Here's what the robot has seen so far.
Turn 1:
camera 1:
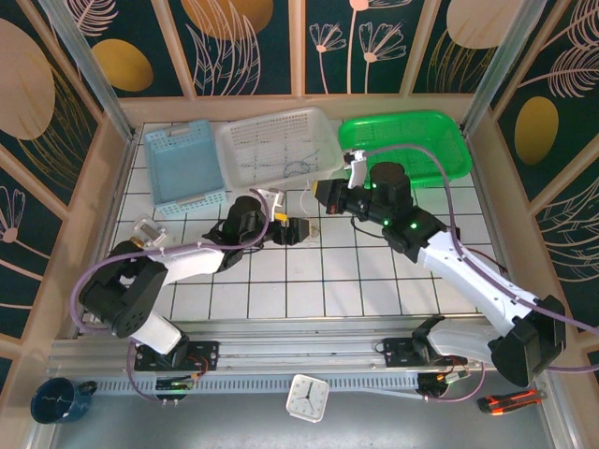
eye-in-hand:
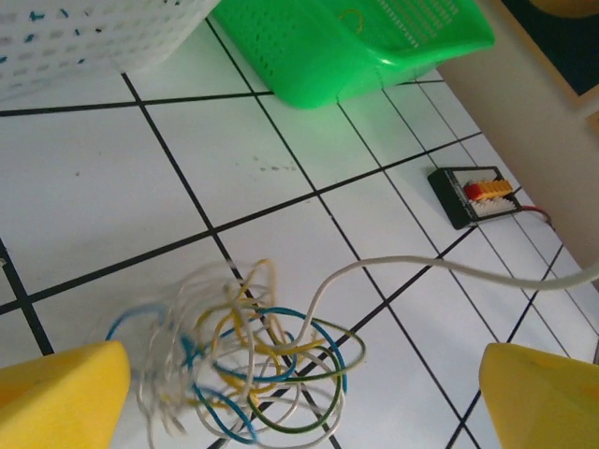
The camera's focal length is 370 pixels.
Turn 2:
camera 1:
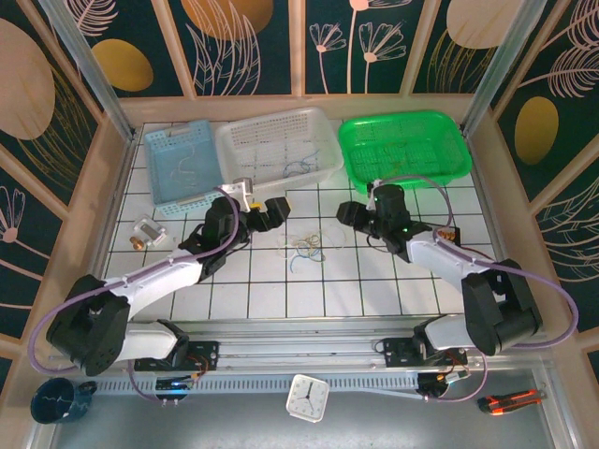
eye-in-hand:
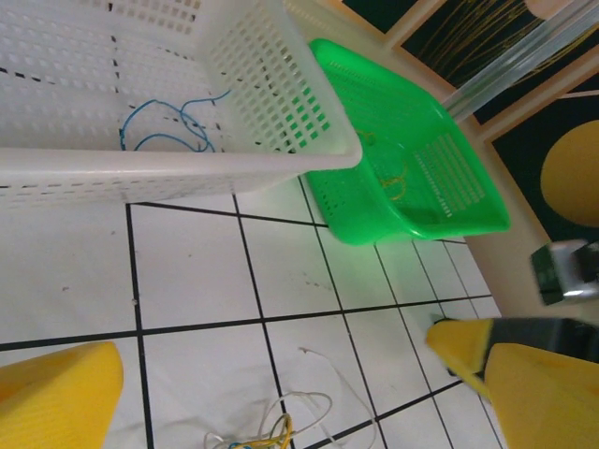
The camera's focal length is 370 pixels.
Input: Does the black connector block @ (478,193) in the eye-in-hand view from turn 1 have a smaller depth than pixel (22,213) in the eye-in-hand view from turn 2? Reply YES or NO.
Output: NO
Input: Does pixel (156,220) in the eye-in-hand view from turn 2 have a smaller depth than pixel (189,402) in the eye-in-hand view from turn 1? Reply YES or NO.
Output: NO
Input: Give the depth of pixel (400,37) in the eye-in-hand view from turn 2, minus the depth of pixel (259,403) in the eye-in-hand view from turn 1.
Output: 40.0 centimetres
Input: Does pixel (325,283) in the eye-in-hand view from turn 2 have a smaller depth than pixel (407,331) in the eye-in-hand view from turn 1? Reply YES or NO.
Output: NO
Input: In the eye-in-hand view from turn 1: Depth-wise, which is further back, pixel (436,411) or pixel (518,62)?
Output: Pixel (518,62)
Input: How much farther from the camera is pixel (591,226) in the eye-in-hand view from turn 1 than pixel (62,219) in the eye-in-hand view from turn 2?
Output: 31.5 centimetres
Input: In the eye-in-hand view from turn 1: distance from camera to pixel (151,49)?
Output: 23.0 centimetres
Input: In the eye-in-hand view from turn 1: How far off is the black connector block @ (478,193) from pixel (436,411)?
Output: 23.7 centimetres
